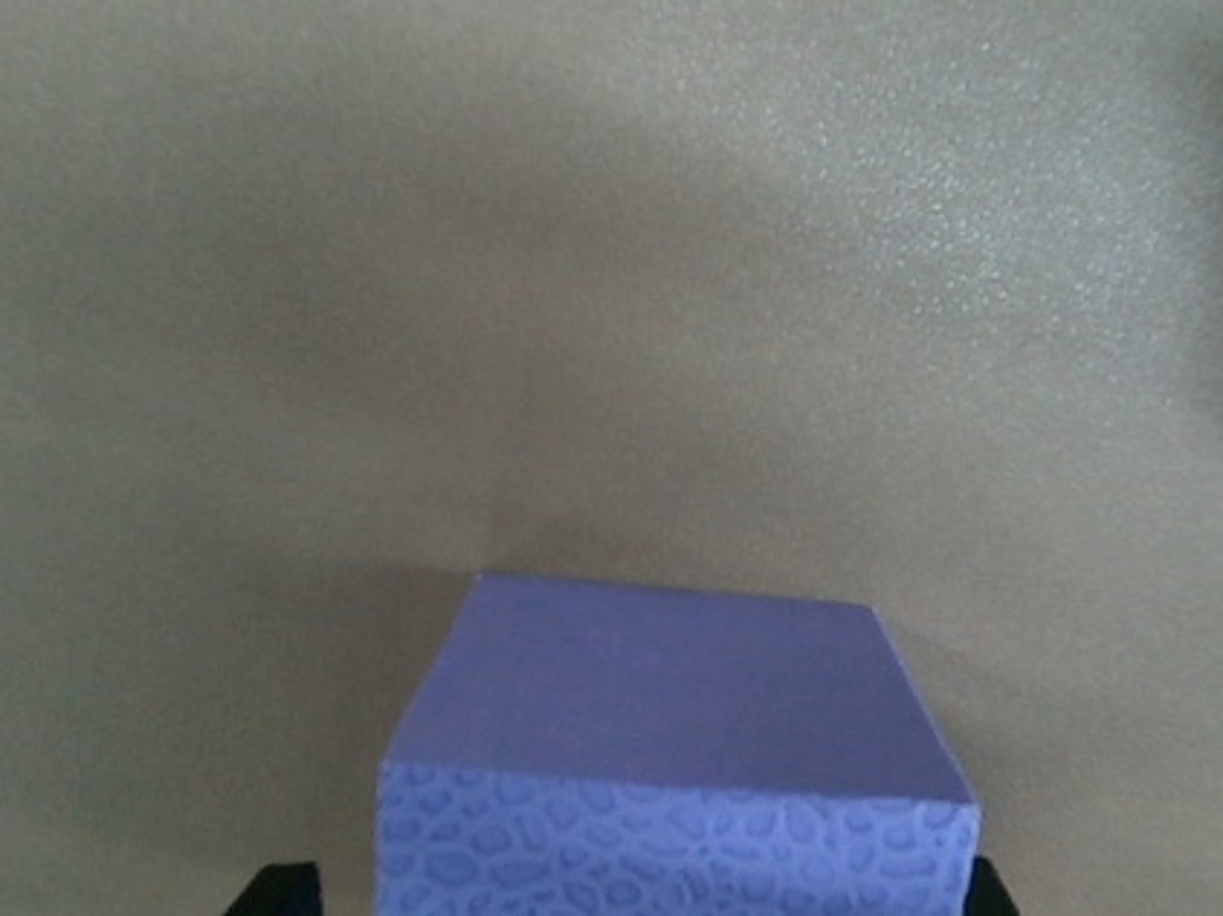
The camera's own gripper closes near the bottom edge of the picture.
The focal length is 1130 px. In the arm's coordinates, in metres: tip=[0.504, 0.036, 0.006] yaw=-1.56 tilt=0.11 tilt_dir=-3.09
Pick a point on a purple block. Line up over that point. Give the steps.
Purple block: pixel (670, 908)
Going straight down, the gripper lands at: (628, 888)
Gap right in the image ≈ 0.007 m
Gap up in the image ≈ 0.028 m
Image right, in the arm's axes = (cos(yaw), sin(yaw)) = (cos(-1.56), sin(-1.56)) = (0.011, -1.000)
Image up, in the arm's axes = (-sin(yaw), cos(yaw)) = (1.000, 0.011)
Move = gap right * image right + gap up * image up = 0.007 * (0.011, -1.000) + 0.028 * (1.000, 0.011) = (0.028, -0.007) m
Target = tip + move = (0.504, 0.036) + (0.028, -0.007) = (0.532, 0.029) m
Length of the move = sqrt(0.028^2 + (-0.007)^2) = 0.029 m
Lined up already (within 0.02 m)? 0.029 >= 0.02, so no
